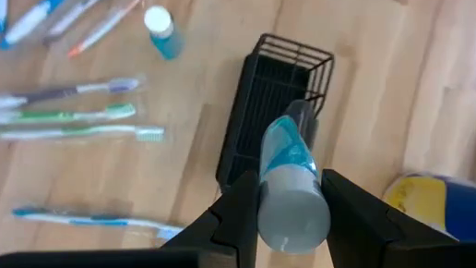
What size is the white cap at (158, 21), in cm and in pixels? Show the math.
Actual span ≈ 2.6 cm
Opposite edges: (158, 6), (158, 36)
Span in pixels = 36 - 6 = 30 px
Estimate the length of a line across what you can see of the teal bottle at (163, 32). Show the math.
Actual span ≈ 2.7 cm
Opposite edges: (150, 39), (175, 26)
Span in pixels = sqrt((175 - 150)^2 + (39 - 26)^2) = 28 px
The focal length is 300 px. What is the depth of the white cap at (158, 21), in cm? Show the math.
Depth = focal length * actual span / span in pixels = 300 * 2.6 / 30 = 26.0 cm
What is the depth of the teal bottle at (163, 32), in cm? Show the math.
Depth = focal length * actual span / span in pixels = 300 * 2.7 / 28 = 28.9 cm
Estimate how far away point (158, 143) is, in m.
0.353
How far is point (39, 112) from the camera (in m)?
0.325
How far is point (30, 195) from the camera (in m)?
0.329
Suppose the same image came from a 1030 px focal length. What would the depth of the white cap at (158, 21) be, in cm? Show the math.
Depth = focal length * actual span / span in pixels = 1030 * 2.6 / 30 = 89.3 cm
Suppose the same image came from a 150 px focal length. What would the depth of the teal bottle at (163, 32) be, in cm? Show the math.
Depth = focal length * actual span / span in pixels = 150 * 2.7 / 28 = 14.5 cm
